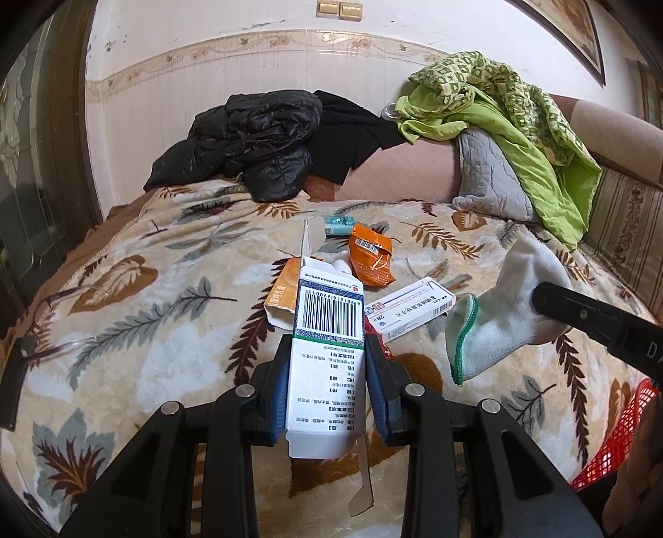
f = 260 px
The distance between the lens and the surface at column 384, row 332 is 24.0 cm.
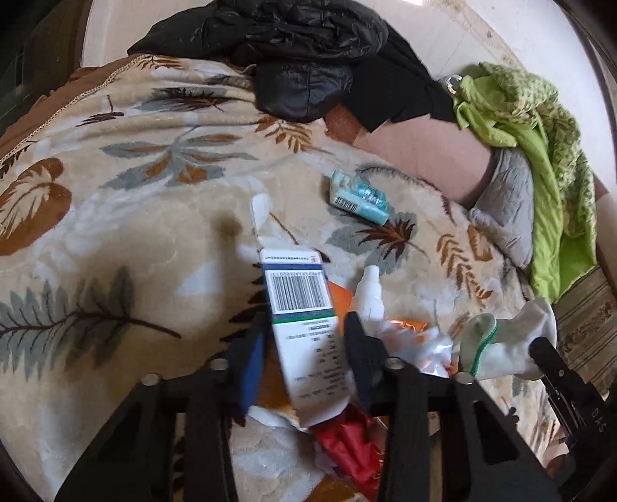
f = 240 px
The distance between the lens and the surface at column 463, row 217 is 47.7 cm.
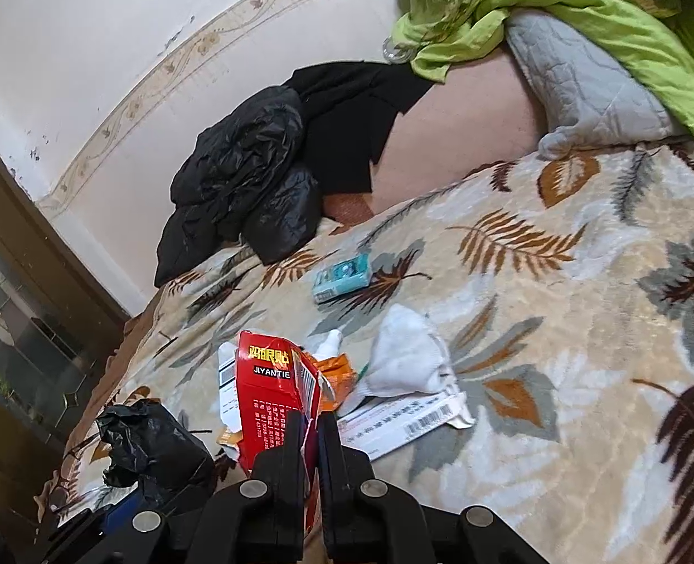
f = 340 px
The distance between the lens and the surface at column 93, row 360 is 88.3 cm.
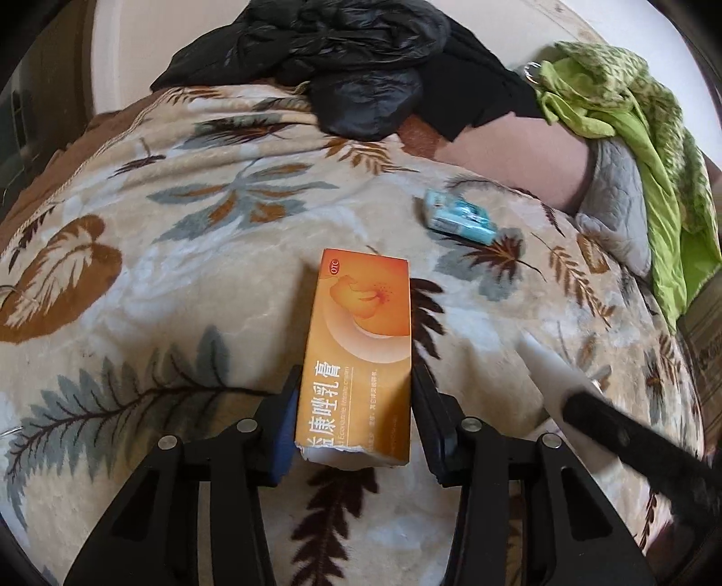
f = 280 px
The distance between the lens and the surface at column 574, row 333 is 22.6 cm.
